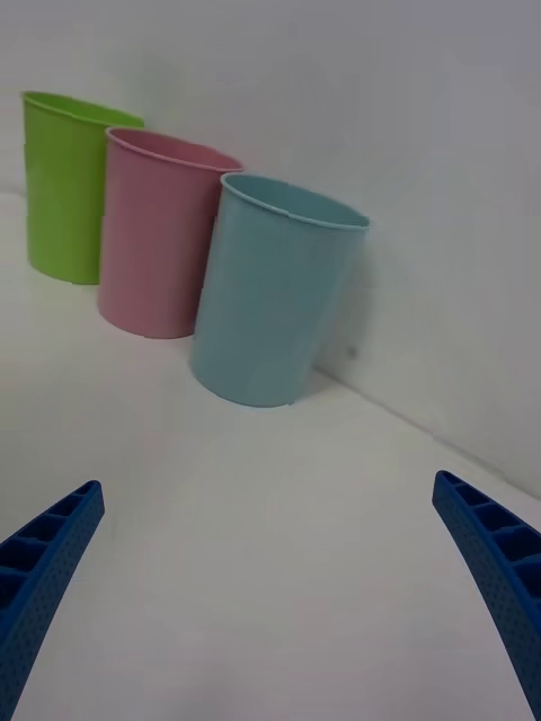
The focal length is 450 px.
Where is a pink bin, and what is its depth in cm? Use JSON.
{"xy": [157, 236], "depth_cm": 49.8}
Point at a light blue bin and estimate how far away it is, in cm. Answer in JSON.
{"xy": [277, 299], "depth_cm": 43.6}
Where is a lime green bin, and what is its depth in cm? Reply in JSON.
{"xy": [64, 190], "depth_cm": 57.7}
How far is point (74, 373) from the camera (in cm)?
47.1
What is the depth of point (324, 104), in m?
0.515
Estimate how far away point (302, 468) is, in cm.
44.7
